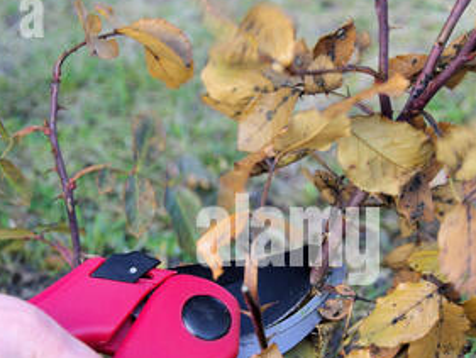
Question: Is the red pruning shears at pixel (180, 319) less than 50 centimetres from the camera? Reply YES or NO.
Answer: YES

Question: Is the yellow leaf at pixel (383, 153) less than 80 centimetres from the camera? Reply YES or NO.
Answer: YES

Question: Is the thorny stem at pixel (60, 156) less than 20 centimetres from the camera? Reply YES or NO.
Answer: NO

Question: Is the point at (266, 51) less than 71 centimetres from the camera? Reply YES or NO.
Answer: YES

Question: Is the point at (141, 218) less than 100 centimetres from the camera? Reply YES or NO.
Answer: YES

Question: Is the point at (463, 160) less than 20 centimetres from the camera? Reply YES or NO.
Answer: NO

